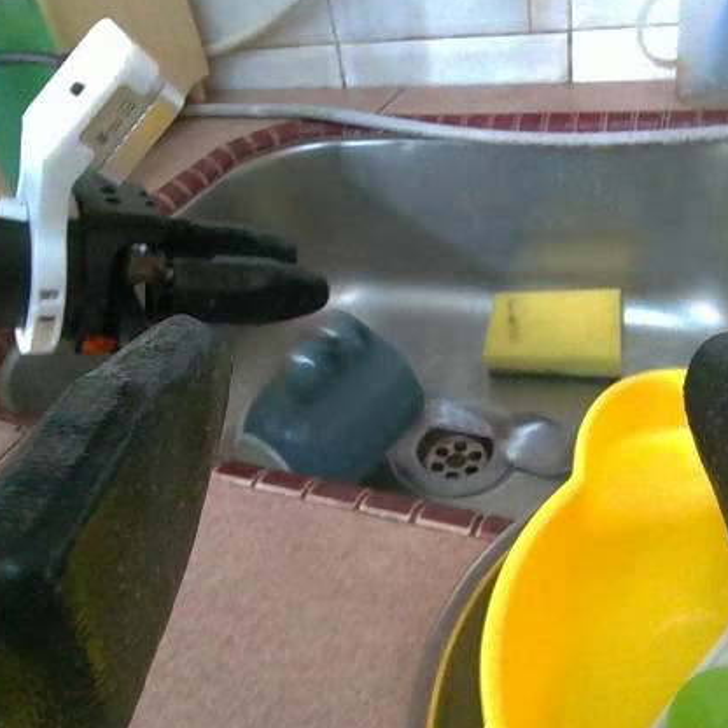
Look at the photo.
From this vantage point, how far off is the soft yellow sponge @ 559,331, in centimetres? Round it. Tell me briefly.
The range from the camera to the soft yellow sponge @ 559,331 is 50 cm.
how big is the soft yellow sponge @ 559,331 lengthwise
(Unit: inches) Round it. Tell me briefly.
The span of the soft yellow sponge @ 559,331 along its longest direction is 4 in.
